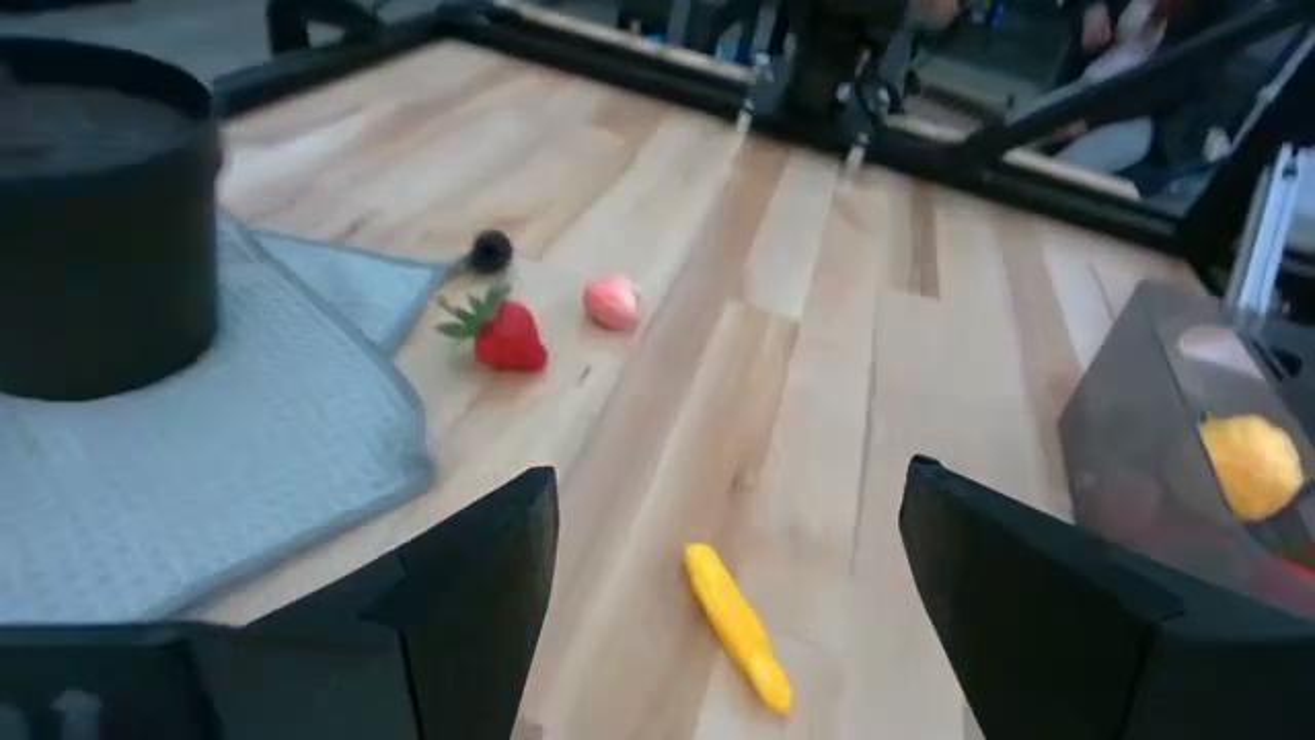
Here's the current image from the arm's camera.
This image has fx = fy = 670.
the tupperware at (1151, 442) vs the black pot at (103, 227) nearer	The black pot
front-most of the yellow banana at (736, 623), the strawberry at (510, 336)	The yellow banana
the pink berry at (609, 301)_width	3 cm
the blue-grey cloth at (224, 453) z-depth	25 cm
